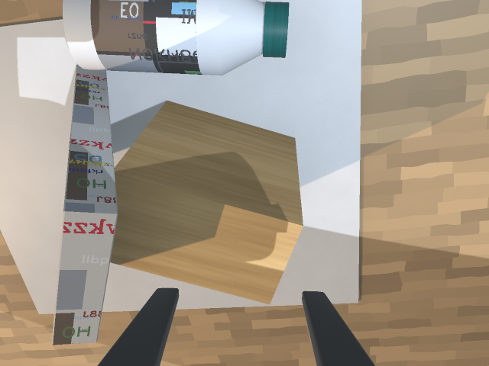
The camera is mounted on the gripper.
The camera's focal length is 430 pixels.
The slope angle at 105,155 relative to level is 90 deg.
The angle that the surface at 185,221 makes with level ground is 0 deg.
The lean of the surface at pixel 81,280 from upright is 69 deg.
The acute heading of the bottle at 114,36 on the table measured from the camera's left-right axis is 1 deg.
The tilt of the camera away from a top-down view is 28 deg.
